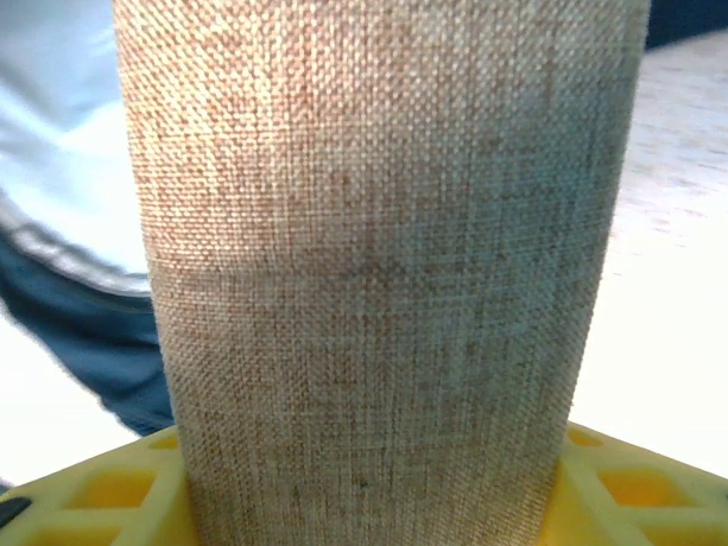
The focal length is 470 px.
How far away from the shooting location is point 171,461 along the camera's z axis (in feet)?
0.241

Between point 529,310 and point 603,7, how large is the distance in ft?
0.120

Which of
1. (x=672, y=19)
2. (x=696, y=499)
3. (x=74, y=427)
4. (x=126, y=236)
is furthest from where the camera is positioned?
(x=74, y=427)

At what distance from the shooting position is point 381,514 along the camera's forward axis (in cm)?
6.8

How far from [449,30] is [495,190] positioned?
1.9cm

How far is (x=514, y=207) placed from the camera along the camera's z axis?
5.6 centimetres

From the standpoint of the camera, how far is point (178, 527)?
6.6 centimetres

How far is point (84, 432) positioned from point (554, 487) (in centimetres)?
37.2

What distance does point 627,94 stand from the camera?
5.6 cm

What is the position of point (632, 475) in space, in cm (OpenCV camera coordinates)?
(4.1, 3.1, 7.0)

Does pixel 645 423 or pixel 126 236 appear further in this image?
pixel 126 236

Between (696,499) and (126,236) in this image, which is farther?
(126,236)

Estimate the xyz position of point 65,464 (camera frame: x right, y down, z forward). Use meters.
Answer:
(-0.232, 0.150, 0.360)

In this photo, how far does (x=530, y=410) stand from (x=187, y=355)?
1.91 inches

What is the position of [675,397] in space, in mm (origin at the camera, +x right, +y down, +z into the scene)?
(129, 52, 190)

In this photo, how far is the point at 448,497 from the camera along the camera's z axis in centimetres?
6.8

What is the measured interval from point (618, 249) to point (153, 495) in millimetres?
191

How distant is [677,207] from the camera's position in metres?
0.182

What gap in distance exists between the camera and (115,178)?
0.236 meters

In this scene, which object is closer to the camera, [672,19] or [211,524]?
[211,524]

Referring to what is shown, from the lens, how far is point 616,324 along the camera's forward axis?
7.72 inches

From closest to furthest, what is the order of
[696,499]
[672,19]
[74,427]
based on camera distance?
[696,499] → [672,19] → [74,427]

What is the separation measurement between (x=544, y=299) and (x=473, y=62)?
0.031 metres
